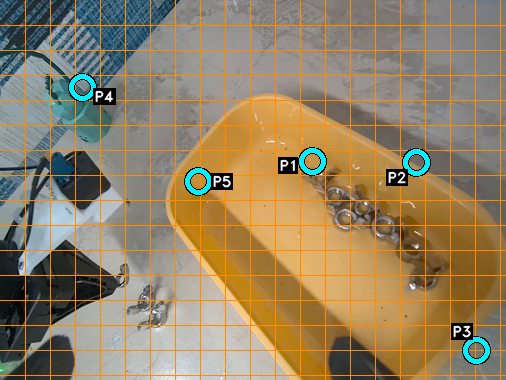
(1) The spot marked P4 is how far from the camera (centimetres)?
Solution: approx. 53.4 centimeters
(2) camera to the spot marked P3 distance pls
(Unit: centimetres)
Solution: approx. 23.7 centimeters
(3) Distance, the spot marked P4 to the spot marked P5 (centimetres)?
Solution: approx. 41.9 centimeters
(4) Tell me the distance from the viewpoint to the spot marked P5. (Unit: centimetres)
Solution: approx. 31.5 centimeters
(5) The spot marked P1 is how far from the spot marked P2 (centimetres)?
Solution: approx. 9.3 centimeters
